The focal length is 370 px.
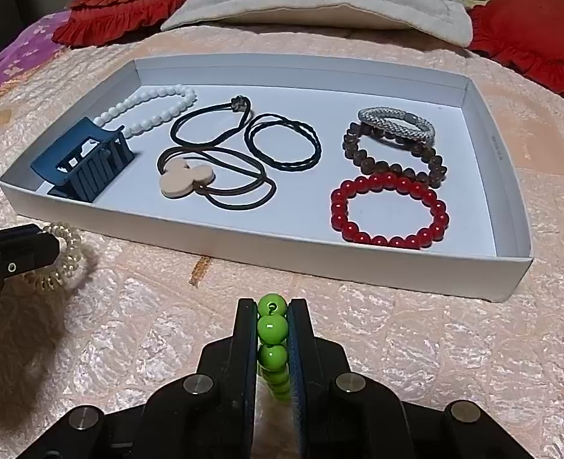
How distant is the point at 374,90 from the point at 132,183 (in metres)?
0.21

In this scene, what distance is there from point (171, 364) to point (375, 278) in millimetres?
103

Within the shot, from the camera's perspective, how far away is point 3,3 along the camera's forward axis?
38.95 inches

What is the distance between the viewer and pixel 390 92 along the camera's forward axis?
29.9 centimetres

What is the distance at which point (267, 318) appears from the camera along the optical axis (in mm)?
110

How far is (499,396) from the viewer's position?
0.13 m

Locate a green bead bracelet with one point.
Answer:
(272, 341)

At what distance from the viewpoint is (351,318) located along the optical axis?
0.17m

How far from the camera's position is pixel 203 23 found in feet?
1.52

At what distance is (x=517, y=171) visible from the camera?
231mm

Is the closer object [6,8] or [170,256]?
[170,256]

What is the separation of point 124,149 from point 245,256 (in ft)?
0.45

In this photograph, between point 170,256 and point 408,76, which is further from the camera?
point 408,76

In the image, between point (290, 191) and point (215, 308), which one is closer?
point (215, 308)

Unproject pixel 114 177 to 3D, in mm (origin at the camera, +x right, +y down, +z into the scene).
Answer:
(-121, -37, 247)

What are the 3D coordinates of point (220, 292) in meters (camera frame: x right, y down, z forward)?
(-0.031, 0.031, 0.181)

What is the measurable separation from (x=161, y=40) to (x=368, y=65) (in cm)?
29.3

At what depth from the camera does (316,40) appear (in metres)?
0.42
